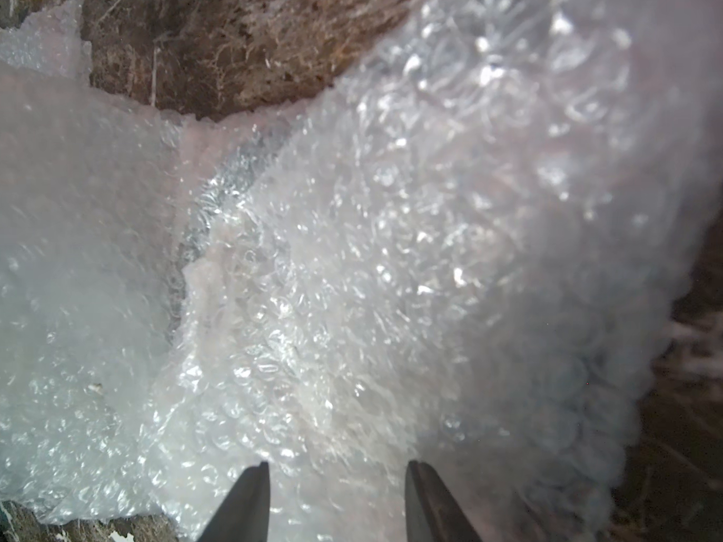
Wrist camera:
(1) What's the camera depth reading for the spot at x=127, y=79? [inches] Number only.
Solution: 7.3
(2) Please give distance of the spot at x=127, y=79 from the spot at x=115, y=32. [inches] Number only.
Solution: 1.1
(3) I'd like to know which is nearer the camera: the spot at x=115, y=32 or the spot at x=303, y=460.
Solution: spot at x=303, y=460
(4) Now determine: the spot at x=560, y=482 or the spot at x=282, y=17, which is farther from the camera?
Solution: spot at x=282, y=17
(5) Is the spot at x=652, y=522 at a shallower depth than the spot at x=98, y=54? Reply YES or NO.
Solution: YES
